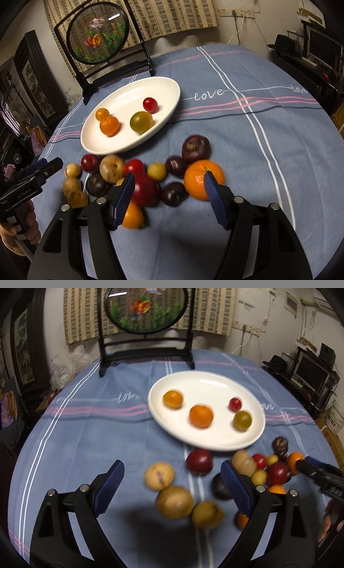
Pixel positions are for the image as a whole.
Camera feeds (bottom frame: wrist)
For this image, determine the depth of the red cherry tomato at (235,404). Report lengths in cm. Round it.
Roughly 26 centimetres from the viewpoint.

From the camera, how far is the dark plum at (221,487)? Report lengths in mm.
Around 147 millimetres.

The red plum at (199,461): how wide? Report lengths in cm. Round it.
It's about 4 centimetres across.

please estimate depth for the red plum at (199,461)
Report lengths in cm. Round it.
16 centimetres, roughly.

